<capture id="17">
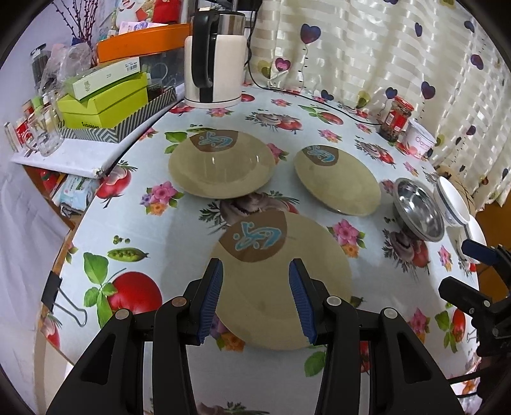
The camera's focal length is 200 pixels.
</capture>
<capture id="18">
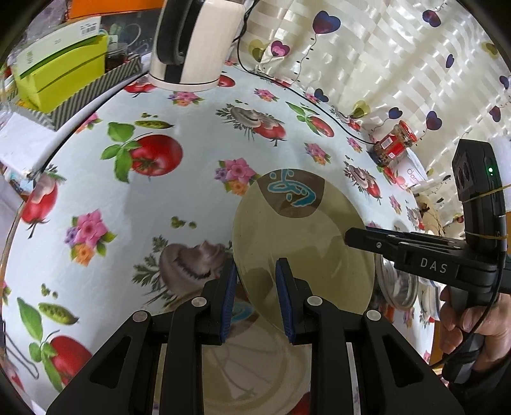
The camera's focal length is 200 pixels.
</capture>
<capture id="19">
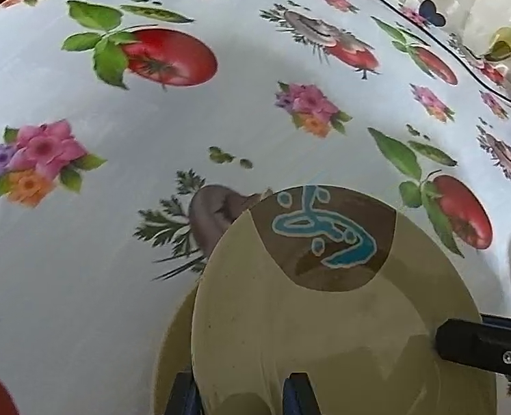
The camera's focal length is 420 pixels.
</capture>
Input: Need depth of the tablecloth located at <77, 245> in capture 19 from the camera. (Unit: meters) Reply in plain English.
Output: It's about 0.171 m away.
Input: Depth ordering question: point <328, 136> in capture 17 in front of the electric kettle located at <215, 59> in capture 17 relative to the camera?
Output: No
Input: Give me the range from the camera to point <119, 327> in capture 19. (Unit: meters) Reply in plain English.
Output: Approximately 0.159 m.
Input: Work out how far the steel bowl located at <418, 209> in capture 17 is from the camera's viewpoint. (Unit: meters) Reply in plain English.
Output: 0.264 m or so.
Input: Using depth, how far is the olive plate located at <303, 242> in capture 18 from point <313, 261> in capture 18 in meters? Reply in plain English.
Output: Somewhere around 0.018 m.
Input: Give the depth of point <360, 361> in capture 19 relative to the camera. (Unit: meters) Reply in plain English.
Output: Approximately 0.153 m.
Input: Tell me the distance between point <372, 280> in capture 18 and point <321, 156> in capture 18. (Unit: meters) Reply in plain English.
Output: The distance is about 0.231 m.
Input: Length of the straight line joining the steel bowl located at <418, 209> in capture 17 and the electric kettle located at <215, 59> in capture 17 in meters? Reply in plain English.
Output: Somewhere around 0.483 m.
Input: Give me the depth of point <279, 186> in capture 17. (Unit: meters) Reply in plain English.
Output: Point <279, 186> in capture 17 sits about 0.267 m away.
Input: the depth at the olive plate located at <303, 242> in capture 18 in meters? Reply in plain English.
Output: Roughly 0.160 m from the viewpoint.
